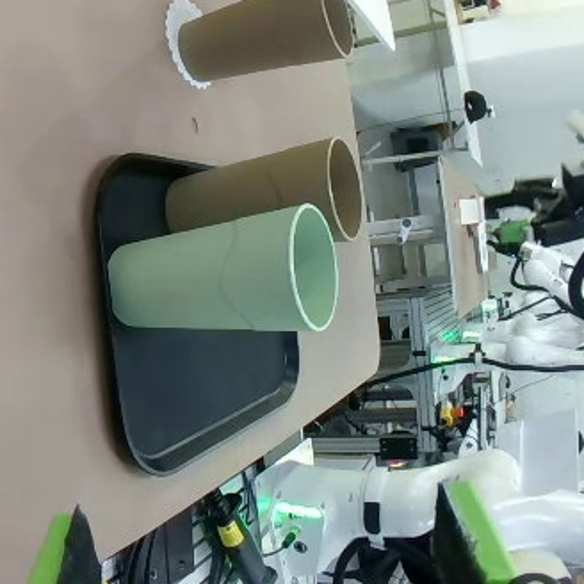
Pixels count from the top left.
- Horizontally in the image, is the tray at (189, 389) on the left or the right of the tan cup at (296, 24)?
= left
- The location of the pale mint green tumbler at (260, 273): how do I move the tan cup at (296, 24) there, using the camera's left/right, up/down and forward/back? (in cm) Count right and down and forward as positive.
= (-3.5, +21.8, -13.6)
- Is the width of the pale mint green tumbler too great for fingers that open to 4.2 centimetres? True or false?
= true
